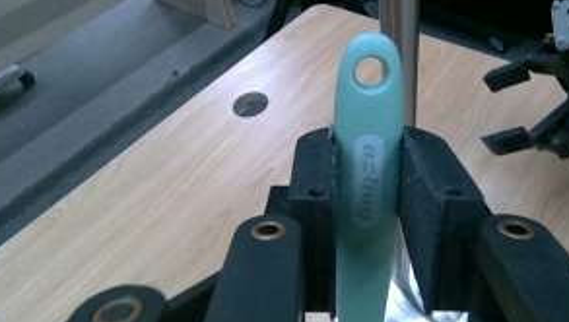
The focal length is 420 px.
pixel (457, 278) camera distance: 7.9 cm
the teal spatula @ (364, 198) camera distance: 11.0 cm
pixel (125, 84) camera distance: 177.1 cm
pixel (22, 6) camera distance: 128.7 cm
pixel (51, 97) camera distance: 179.7 cm
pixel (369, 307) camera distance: 13.7 cm
